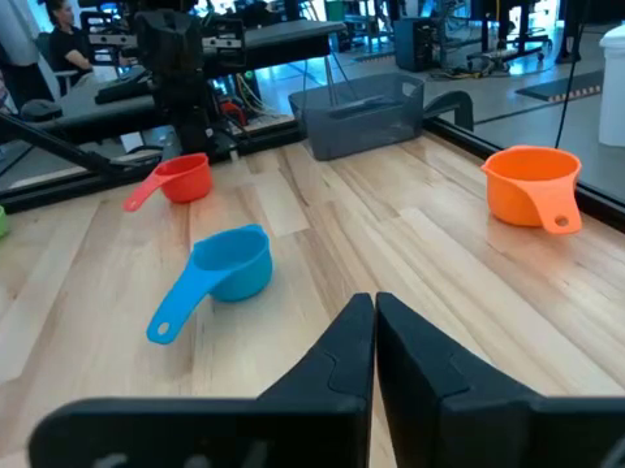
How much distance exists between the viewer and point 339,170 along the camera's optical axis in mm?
600

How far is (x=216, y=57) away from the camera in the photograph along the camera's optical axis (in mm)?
552

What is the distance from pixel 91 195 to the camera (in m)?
0.69

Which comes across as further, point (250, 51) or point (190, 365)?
point (250, 51)

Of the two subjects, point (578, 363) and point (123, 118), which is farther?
point (123, 118)

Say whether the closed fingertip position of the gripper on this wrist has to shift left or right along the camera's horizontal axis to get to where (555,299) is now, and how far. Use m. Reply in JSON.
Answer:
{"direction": "right", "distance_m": 0.169}

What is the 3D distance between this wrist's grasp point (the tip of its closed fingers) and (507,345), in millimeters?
218

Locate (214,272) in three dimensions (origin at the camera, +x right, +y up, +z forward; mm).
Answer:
(-81, -32, 357)

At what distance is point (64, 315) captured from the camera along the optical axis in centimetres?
41.7

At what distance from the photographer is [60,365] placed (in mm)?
354

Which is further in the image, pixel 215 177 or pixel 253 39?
pixel 253 39

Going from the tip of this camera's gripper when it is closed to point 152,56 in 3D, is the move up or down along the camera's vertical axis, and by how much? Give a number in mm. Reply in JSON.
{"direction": "up", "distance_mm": 225}

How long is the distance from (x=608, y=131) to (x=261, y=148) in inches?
102.24

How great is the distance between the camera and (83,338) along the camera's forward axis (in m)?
0.38

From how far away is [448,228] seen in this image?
1.385 feet

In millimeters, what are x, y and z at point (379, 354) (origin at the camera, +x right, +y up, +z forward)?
(15, -26, 90)

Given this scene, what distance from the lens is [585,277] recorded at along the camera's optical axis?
32.3 cm

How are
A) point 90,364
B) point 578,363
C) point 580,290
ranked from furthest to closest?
1. point 90,364
2. point 580,290
3. point 578,363

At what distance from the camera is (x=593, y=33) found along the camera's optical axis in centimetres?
492.5

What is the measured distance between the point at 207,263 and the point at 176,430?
372mm

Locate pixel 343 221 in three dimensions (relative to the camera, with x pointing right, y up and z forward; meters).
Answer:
(0.035, 0.014, 0.473)

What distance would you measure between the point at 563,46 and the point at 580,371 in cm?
529.1

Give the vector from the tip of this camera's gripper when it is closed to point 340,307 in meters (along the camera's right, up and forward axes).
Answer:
(0.007, -0.042, 0.242)

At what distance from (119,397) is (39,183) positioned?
561 millimetres

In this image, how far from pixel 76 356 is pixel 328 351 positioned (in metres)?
0.36

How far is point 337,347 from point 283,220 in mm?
433

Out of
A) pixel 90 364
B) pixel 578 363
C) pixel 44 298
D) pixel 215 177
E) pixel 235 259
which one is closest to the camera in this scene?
pixel 578 363
